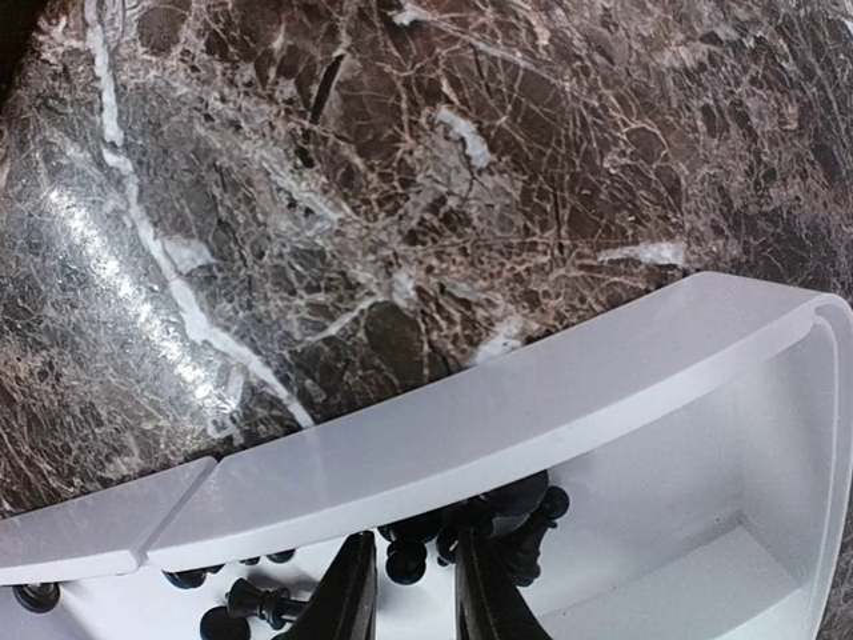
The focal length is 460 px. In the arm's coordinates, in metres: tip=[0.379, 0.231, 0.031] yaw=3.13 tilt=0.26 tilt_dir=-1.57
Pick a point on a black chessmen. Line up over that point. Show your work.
Black chessmen: at (516, 547)
Where the gripper would land: (415, 553)
Offset right in the picture ~ 0.024 m
Offset up in the picture ~ -0.002 m
Picture right, in the arm's axes = (cos(yaw), sin(yaw)) = (cos(3.13), sin(3.13)) = (-1.000, 0.012)
Picture up, in the arm's axes = (-sin(yaw), cos(yaw)) = (-0.012, -1.000)
Move = offset right * picture right + offset up * picture up = 0.024 * (-1.000, 0.012) + (-0.002) * (-0.012, -1.000) = (-0.024, 0.002) m
Target = tip + move = (0.379, 0.231) + (-0.024, 0.002) = (0.355, 0.233) m
Length of the move = sqrt((-0.024)**2 + 0.002**2) = 0.024 m
Lined up to begin with (within 0.02 m)? 0.024 >= 0.02, so no
